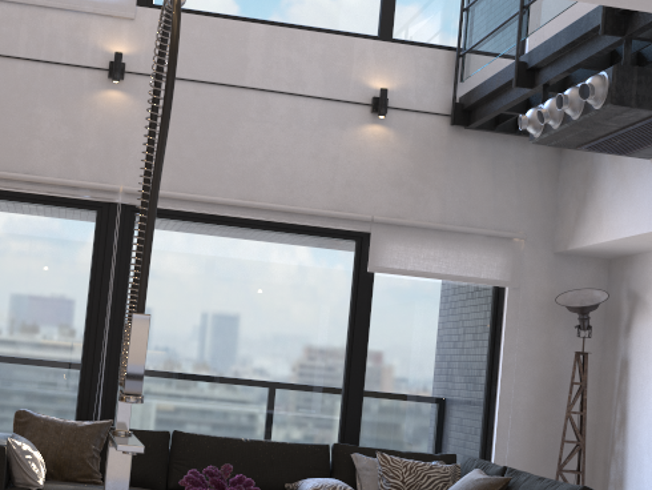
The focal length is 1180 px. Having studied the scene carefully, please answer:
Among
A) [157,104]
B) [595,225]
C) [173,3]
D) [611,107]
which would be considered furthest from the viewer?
[595,225]

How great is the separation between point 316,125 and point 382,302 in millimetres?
1224

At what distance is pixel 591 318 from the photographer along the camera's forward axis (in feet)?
26.1

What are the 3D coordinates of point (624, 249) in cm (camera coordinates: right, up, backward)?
(185, -3, -745)

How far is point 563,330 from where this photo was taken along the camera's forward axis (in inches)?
311

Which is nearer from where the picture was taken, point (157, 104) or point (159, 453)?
point (157, 104)

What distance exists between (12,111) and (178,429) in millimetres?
2233

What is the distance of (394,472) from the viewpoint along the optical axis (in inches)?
264

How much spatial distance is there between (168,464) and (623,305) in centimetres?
310

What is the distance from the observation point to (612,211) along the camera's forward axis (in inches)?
281

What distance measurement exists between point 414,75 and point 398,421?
2260mm

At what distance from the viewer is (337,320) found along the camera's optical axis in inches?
301

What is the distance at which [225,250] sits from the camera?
24.7 ft

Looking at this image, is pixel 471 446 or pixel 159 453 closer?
pixel 159 453

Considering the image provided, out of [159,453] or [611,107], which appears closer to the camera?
[611,107]

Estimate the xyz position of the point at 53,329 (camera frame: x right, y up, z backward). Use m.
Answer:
(-1.69, -0.52, -7.24)

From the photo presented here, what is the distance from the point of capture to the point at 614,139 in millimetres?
6301

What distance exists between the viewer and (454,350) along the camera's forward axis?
780cm

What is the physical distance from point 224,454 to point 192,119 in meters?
2.14

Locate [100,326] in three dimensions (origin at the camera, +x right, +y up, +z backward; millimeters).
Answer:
(-1402, -508, -7250)

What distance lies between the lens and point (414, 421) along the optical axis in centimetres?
769

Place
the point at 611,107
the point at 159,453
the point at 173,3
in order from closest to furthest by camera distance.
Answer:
the point at 173,3
the point at 611,107
the point at 159,453

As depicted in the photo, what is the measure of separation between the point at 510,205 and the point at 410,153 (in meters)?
0.75
